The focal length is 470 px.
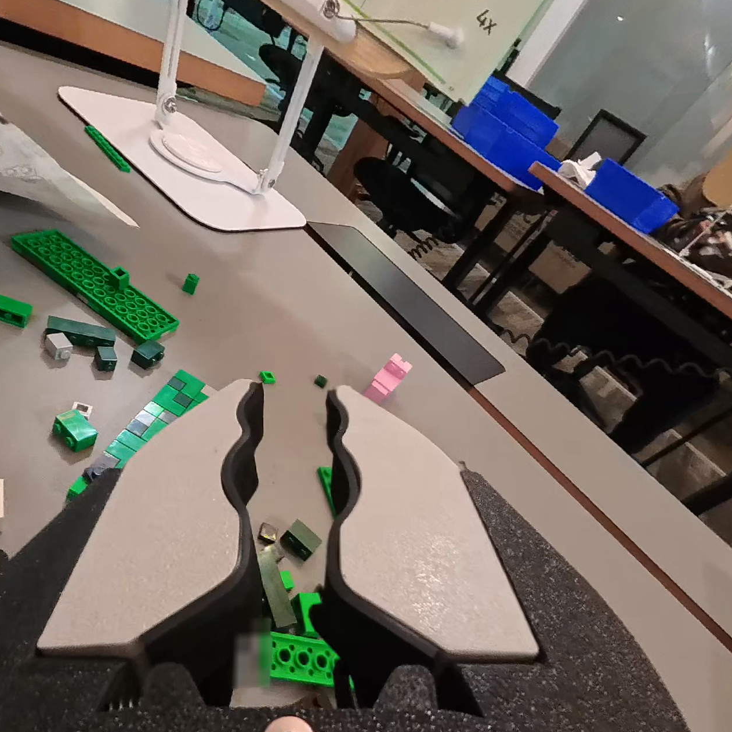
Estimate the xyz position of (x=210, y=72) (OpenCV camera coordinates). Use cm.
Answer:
(-21.0, -37.5, 63.7)

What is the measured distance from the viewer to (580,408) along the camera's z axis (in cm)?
243.6

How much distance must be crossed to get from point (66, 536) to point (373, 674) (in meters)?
0.055

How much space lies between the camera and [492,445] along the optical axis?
390mm

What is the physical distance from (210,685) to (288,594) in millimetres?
51

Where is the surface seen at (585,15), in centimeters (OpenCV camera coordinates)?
(130.0, -213.0, 349.0)

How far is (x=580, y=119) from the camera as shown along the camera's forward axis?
3.556 metres

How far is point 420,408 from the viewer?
0.372 m

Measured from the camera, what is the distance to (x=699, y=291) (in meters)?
1.404

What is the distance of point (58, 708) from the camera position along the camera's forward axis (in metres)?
0.046

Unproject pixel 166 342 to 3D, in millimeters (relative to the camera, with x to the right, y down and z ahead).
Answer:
(-119, -13, 262)

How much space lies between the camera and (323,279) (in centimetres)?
45.0

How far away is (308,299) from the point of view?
1.313 feet

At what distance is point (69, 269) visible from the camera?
0.253 metres
